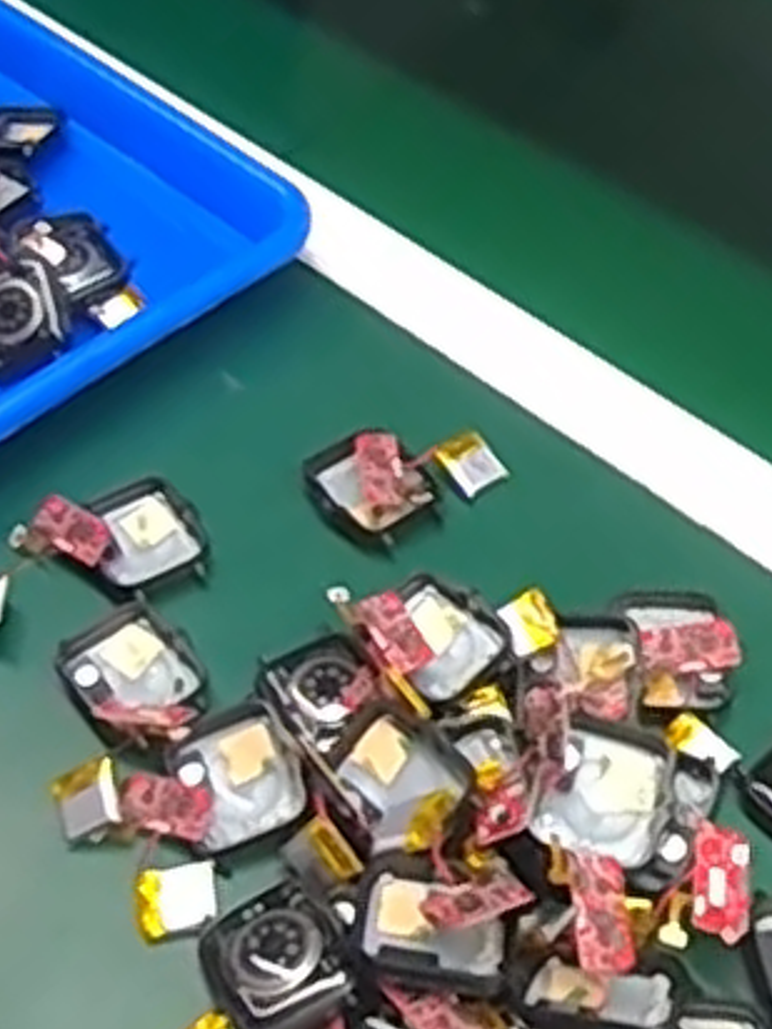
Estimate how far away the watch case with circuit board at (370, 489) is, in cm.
51.6
